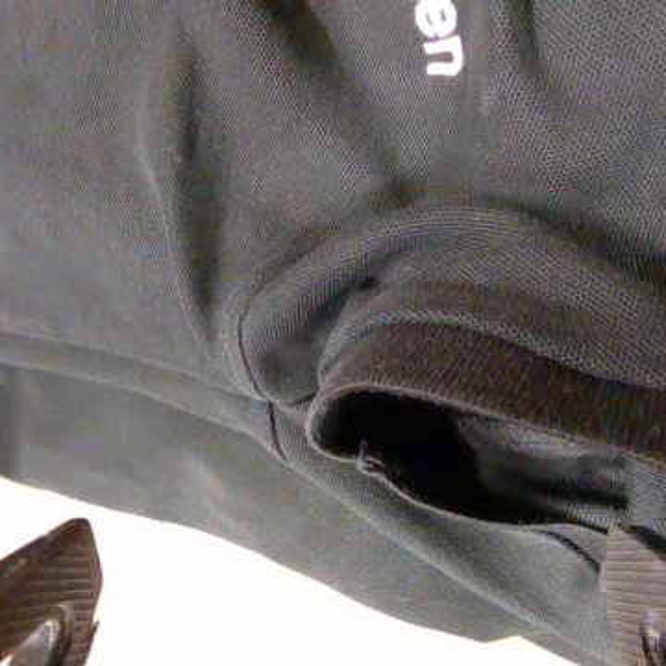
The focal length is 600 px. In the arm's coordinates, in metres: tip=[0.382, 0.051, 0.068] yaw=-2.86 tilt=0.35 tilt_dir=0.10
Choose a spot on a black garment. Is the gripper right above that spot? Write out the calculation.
Black garment: at (393, 320)
Spot straight below the gripper: (458, 370)
Gap right in the image ≈ -0.009 m
Gap up in the image ≈ 0.023 m
Image right, in the arm's axes = (cos(yaw), sin(yaw)) = (cos(-2.86), sin(-2.86)) = (-0.961, -0.278)
Image up, in the arm's axes = (-sin(yaw), cos(yaw)) = (0.278, -0.961)
Move = gap right * image right + gap up * image up = -0.009 * (-0.961, -0.278) + 0.023 * (0.278, -0.961) = (0.015, -0.020) m
Target = tip + move = (0.382, 0.051) + (0.015, -0.020) = (0.397, 0.031) m
Length of the move = sqrt(0.015^2 + (-0.020)^2) = 0.025 m
Lined up (within 0.02 m)? 0.025 >= 0.02, so no
